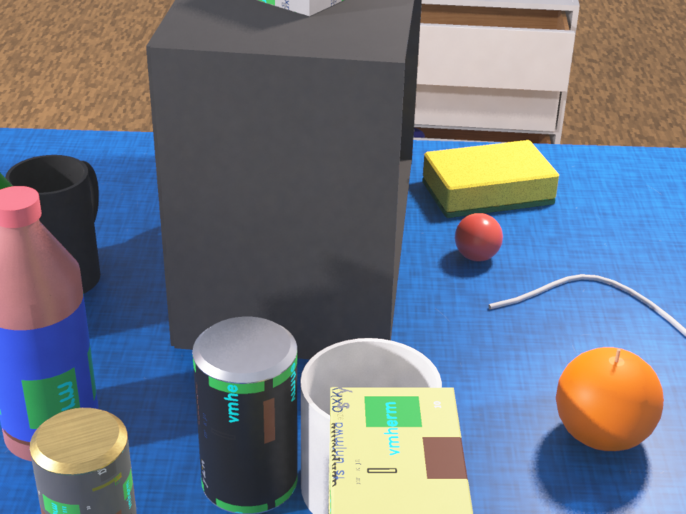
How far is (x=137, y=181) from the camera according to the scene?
1125 millimetres

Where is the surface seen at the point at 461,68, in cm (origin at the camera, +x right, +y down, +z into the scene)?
(23.2, -36.8, 220.9)

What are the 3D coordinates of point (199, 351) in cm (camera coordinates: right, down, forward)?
(-9.0, 5.9, 70.9)

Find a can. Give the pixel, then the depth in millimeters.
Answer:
(246,413), 705 millimeters

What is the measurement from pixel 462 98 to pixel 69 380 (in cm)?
169.0

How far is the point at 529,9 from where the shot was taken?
2.349 metres

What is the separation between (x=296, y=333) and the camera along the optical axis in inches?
34.84

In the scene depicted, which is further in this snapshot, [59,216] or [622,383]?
[59,216]

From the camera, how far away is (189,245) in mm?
849

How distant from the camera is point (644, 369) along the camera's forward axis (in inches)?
31.20

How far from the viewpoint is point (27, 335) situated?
734 mm

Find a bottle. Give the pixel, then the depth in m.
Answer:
(38, 324), 0.732 m

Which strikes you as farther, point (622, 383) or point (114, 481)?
point (622, 383)

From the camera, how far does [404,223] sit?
3.479 ft

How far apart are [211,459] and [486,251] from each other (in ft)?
1.184

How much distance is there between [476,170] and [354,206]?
300mm

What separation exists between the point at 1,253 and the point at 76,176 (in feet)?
0.807

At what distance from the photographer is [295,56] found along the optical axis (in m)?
0.756
